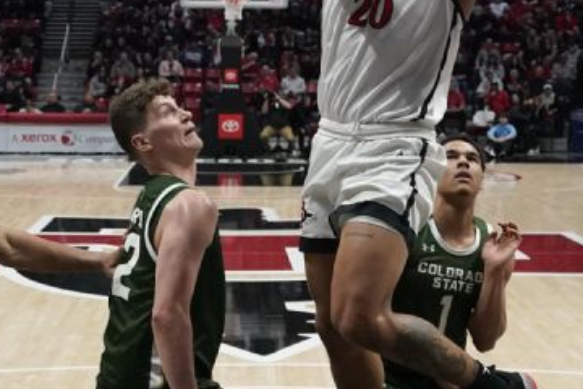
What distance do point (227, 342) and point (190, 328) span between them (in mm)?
4812

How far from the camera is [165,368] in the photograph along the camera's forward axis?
3439 mm

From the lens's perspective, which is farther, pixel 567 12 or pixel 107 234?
pixel 567 12

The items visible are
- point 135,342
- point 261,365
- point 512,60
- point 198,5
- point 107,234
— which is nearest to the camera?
point 135,342

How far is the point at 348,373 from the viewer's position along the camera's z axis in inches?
165

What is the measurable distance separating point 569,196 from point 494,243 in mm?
12738

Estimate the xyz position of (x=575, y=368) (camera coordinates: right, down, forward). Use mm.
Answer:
(1709, 1043, 7727)

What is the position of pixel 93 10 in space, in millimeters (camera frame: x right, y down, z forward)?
(-4115, -3814, 26488)

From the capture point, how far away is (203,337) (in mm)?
3720

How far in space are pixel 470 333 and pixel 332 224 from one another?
79 centimetres

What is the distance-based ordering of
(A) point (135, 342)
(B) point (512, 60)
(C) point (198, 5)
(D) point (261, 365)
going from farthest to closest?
1. (B) point (512, 60)
2. (C) point (198, 5)
3. (D) point (261, 365)
4. (A) point (135, 342)

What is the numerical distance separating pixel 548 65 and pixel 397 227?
2044 centimetres

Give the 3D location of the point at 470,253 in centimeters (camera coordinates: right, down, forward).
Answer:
(61, 20, 438)

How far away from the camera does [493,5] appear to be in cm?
2513

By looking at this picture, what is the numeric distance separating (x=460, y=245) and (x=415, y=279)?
0.21 m

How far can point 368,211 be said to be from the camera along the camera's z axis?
3.89m

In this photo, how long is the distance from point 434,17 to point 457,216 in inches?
30.3

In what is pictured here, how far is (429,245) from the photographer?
14.3 ft

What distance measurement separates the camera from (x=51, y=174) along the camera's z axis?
62.2 ft

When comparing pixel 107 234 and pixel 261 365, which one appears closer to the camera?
pixel 261 365

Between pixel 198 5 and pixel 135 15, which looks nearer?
pixel 198 5

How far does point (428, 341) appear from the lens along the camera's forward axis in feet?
12.7

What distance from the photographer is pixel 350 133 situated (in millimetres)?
4075
